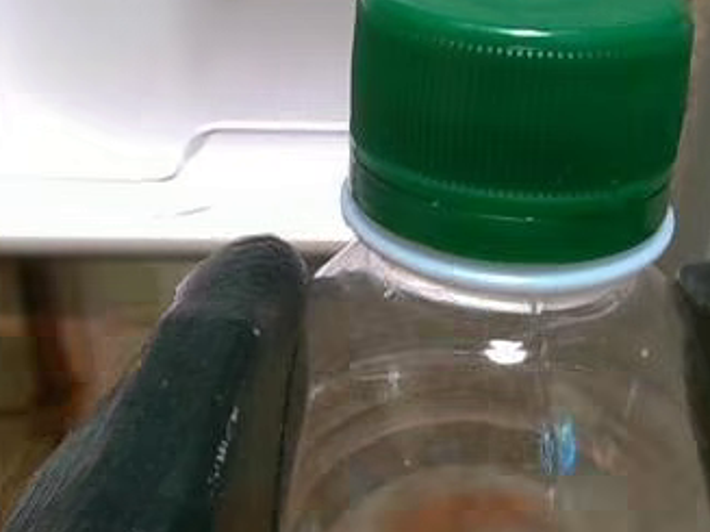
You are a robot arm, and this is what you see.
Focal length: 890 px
> Can you tell me whether the surface at (x=127, y=383) or the surface at (x=298, y=394) is closer to the camera?
surface at (x=127, y=383)
> From where the camera stands, is the surface at (x=59, y=109) or the surface at (x=554, y=361) closer?
surface at (x=554, y=361)
> How far away from the viewer does the cap at (x=520, y=100) sit in metres? Leave out the unit.
0.065
> Looking at this photo, would you say the surface at (x=524, y=157) is nearer to the camera than the surface at (x=250, y=57)? (Y/N)
Y
> I'd like the distance from the camera to the surface at (x=587, y=72). Report lengths in metres. Leave out the unit.
0.064
